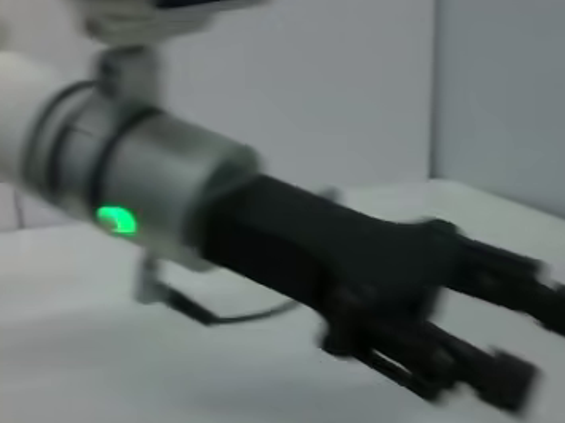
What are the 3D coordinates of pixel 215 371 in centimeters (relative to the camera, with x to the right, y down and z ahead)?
(-3.7, 8.8, 53.2)

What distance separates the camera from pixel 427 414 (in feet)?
1.532

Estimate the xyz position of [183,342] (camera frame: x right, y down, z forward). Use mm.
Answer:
(-58, 78, 574)

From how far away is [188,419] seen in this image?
1.563 ft

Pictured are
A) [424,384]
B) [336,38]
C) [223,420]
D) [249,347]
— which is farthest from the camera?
[336,38]

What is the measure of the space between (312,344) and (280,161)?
373 mm

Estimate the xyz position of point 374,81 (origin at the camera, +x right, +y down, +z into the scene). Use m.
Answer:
(0.089, -0.125, 0.931)

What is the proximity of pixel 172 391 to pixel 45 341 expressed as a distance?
11.6 cm

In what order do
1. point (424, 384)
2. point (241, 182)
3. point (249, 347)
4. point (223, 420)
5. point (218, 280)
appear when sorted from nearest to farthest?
point (424, 384) < point (241, 182) < point (223, 420) < point (249, 347) < point (218, 280)

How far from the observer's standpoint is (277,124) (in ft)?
2.962

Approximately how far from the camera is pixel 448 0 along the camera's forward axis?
0.925 metres

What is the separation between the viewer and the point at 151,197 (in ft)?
1.279

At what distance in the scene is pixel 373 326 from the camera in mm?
357

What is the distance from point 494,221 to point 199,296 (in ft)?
0.932

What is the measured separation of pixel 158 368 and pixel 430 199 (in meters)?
0.420

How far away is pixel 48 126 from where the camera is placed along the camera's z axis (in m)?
0.413

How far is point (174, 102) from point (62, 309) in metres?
0.280

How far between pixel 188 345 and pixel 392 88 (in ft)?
1.483

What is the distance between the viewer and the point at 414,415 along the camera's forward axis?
0.466 metres

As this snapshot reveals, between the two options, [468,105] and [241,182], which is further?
[468,105]

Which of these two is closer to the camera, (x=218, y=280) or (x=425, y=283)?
(x=425, y=283)

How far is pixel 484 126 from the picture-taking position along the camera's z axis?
90.3cm

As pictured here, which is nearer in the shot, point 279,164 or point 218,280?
point 218,280
